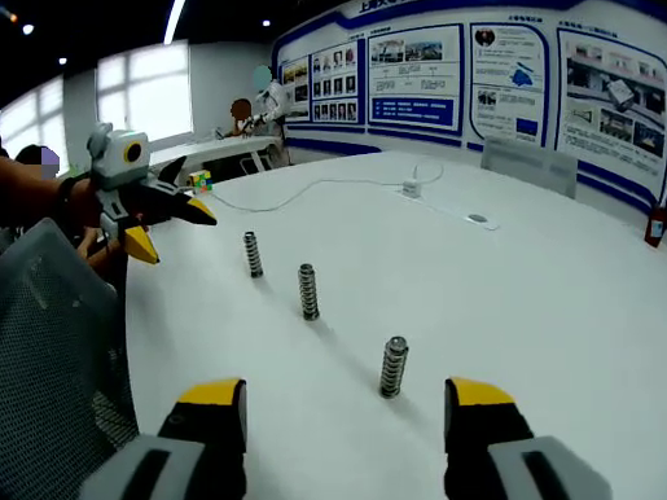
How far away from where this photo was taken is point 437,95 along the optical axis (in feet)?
6.61

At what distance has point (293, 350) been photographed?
0.756 feet

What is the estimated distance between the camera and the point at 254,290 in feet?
1.02

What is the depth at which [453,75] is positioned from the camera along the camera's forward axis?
1797 millimetres

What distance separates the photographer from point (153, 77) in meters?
2.86

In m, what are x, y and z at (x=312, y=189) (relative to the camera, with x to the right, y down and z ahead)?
(-0.052, -0.150, 0.667)

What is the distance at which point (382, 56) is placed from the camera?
2271 mm

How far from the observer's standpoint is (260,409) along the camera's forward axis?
0.576 feet

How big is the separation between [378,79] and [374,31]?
1.910 feet

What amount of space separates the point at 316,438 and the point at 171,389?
0.434ft

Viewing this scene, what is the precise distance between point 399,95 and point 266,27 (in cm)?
327.0

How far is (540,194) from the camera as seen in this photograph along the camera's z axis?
673mm

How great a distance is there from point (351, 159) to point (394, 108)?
6.186 ft

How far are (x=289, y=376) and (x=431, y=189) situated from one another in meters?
0.59

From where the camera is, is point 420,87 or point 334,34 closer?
point 420,87

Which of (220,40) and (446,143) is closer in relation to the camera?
(446,143)

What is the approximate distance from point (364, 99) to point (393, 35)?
83.7cm

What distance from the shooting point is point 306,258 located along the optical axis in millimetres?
372

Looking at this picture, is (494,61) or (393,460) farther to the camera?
(494,61)

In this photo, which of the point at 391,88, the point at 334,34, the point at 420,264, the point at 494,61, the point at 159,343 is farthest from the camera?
the point at 334,34

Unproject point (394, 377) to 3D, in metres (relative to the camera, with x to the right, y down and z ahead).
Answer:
(0.041, 0.088, 0.170)

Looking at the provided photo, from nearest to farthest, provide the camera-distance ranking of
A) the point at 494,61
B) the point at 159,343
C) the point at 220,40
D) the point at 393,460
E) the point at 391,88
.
the point at 393,460
the point at 159,343
the point at 494,61
the point at 391,88
the point at 220,40

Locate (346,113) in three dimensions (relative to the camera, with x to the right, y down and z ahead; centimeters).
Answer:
(14.4, -167.7, 305.2)
